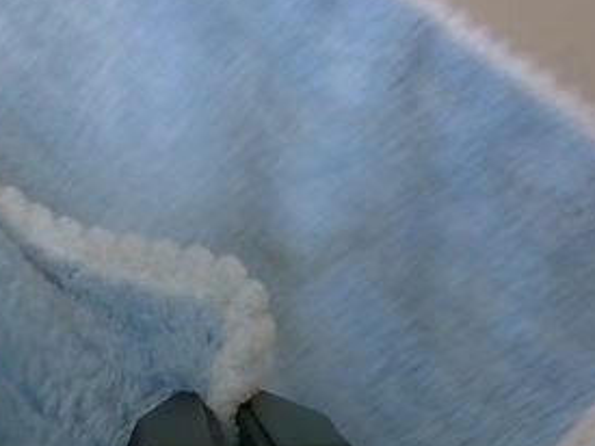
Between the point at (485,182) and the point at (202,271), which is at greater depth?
point at (485,182)

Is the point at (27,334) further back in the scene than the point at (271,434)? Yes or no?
yes

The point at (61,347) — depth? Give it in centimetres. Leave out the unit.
9.8

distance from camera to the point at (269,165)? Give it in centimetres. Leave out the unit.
16.7

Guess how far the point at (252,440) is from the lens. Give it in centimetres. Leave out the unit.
7.9

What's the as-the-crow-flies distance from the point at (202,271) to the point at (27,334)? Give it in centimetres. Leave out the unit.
2.2

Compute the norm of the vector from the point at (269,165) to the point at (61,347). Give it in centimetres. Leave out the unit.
7.7

